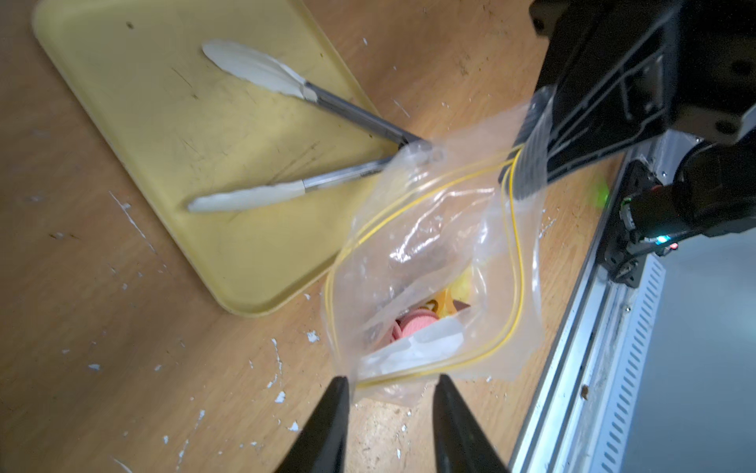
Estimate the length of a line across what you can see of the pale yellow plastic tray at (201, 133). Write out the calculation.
Physical size ≈ 23.4 cm
Edges: (130, 175), (327, 39)
Size in the image = √((327 - 130)² + (175 - 39)²) = 239 px
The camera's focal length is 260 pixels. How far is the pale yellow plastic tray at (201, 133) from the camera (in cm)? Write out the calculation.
Depth = focal length · physical size / size in the image = 260 · 23.4 / 239 = 25.5 cm
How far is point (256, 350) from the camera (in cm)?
22.1
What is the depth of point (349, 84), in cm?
30.3
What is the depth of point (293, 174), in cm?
26.1
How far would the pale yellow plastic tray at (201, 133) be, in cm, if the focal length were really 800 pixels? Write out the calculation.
Depth = focal length · physical size / size in the image = 800 · 23.4 / 239 = 78.3 cm
